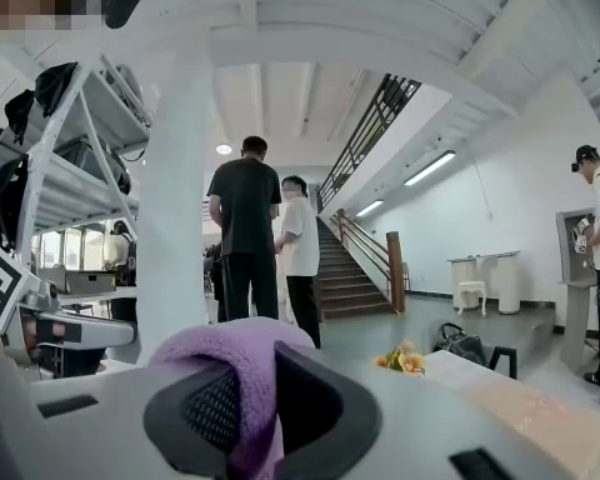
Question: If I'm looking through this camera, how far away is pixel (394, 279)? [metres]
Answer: I'd say 2.794 metres.

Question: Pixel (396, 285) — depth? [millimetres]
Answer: 2765 millimetres, roughly.

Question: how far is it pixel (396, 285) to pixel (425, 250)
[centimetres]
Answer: roughly 144.9 centimetres

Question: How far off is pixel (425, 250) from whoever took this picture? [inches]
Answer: I'd estimate 141.9 inches.

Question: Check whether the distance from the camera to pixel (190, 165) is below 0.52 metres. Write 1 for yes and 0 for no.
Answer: 0

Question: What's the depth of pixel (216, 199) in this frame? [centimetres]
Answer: 110.9 centimetres, roughly.

